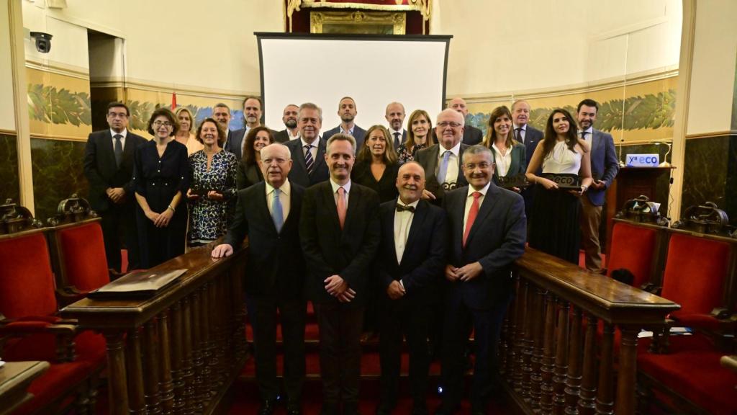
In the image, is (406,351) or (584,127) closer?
(406,351)

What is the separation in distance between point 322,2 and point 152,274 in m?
7.10

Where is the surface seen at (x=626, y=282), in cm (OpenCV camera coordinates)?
(159, 46, 265)

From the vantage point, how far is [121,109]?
4027 mm

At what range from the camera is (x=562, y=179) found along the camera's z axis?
2986mm

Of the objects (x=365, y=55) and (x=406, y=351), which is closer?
(x=406, y=351)

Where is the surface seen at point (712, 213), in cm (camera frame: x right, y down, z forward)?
(197, 4, 246)

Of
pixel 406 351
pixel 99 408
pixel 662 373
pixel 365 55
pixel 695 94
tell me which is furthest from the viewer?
pixel 365 55

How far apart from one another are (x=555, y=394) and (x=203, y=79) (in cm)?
717

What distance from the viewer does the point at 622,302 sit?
1.56 metres

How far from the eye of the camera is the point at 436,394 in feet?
9.00

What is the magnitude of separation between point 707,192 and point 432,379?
3.77 m

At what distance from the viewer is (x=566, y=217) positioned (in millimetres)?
3066

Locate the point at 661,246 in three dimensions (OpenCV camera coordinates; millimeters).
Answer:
(1827, 240, 2682)

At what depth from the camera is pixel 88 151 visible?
13.1 ft

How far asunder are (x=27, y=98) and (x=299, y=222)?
4.28 m

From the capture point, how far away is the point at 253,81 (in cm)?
786

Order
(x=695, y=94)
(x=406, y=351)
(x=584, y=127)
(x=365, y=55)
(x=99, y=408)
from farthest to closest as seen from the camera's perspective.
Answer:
(x=365, y=55) → (x=695, y=94) → (x=584, y=127) → (x=406, y=351) → (x=99, y=408)

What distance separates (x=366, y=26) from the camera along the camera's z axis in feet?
26.0

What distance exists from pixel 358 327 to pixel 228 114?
11.0 ft

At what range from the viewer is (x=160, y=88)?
22.4 feet

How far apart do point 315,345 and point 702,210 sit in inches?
109

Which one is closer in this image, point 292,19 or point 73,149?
point 73,149
